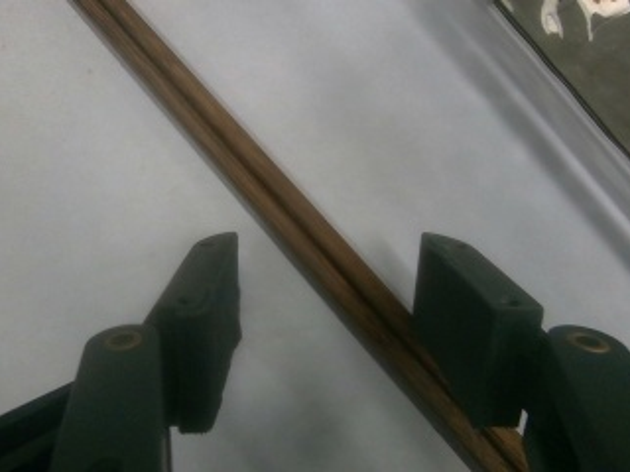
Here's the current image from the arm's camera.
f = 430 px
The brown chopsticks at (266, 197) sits 4 in from the camera.
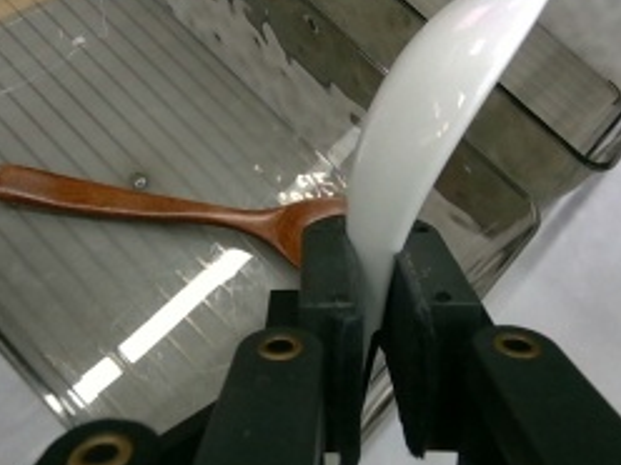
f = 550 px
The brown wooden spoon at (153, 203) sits 9 in from the camera.
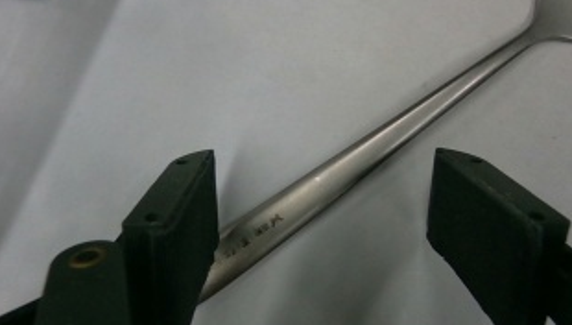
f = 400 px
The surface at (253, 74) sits 5 in from the camera.
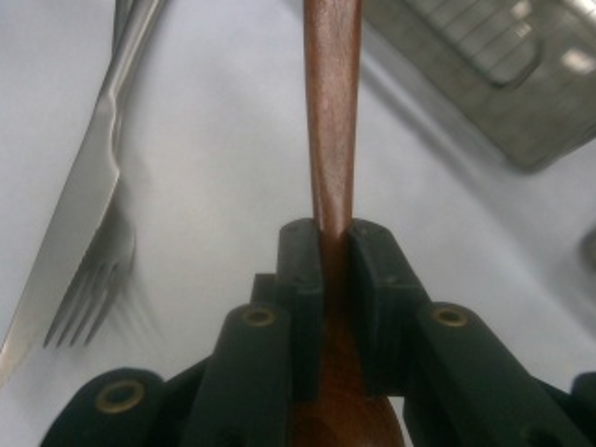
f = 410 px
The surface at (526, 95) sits 6 in from the camera.
